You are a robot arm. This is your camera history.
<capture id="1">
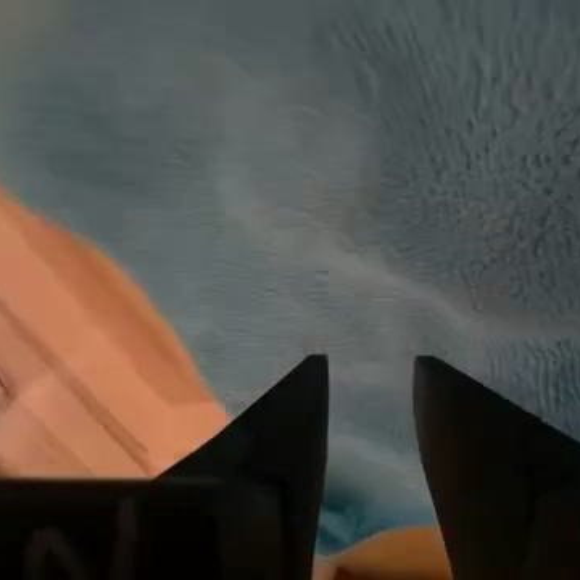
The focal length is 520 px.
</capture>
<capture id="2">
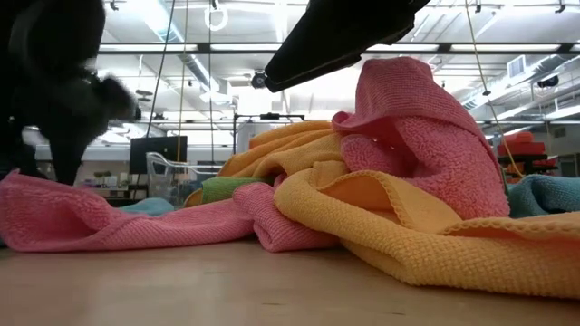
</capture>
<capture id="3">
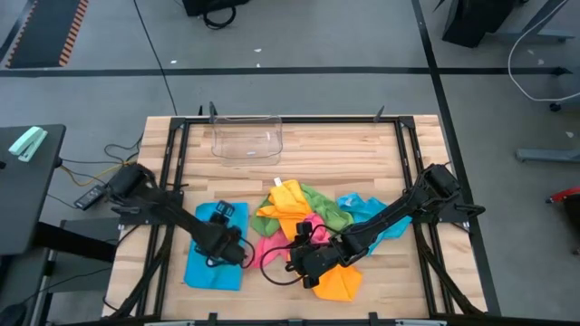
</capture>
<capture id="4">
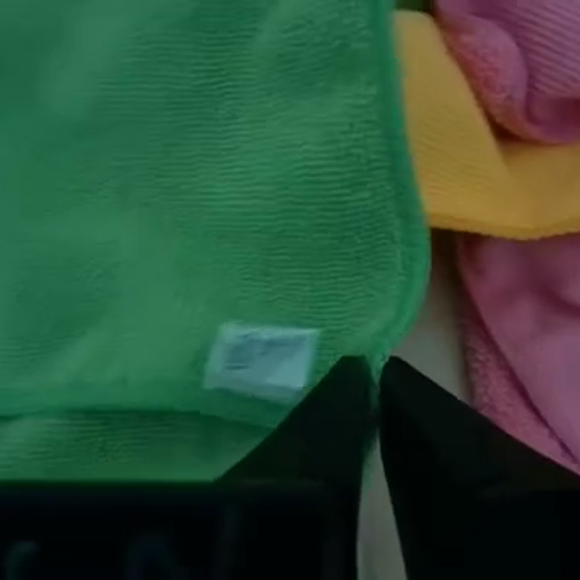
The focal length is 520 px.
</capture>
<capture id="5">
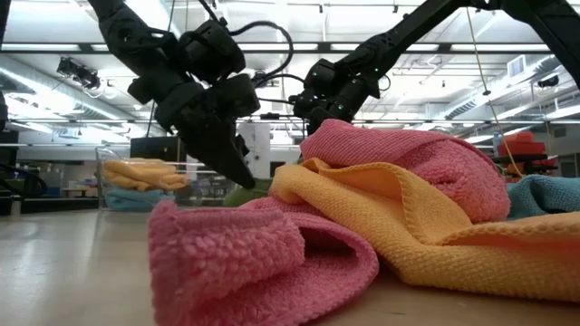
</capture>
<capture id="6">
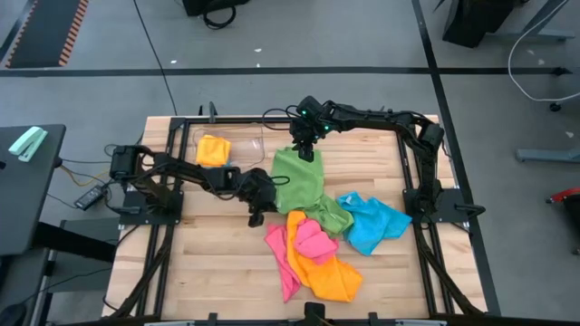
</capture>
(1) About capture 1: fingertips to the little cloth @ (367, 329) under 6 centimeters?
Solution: yes
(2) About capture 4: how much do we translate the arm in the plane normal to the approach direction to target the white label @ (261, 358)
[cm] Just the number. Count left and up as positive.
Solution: (+2.6, +0.1)
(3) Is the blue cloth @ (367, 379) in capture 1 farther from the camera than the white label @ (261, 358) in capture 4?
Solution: yes
